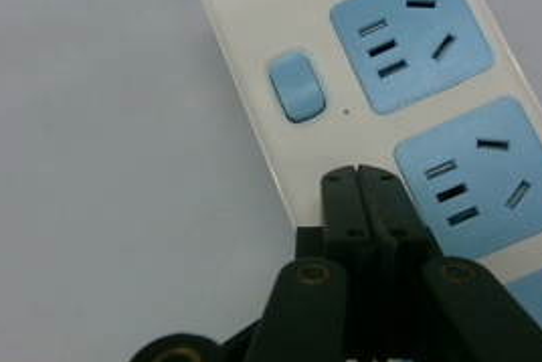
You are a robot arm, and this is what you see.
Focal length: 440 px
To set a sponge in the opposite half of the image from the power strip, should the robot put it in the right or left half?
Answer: left
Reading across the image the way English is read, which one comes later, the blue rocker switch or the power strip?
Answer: the power strip
